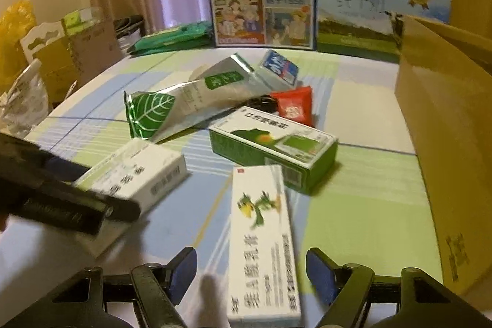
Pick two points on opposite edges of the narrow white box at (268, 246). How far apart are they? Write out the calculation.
Real span ≈ 3.1 cm
Edge pixels: (229, 248), (292, 245)
Apparent span = √((292 − 229)² + (248 − 245)²) = 63 px
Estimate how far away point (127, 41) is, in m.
1.258
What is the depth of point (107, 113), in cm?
37.5
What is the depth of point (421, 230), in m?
0.190
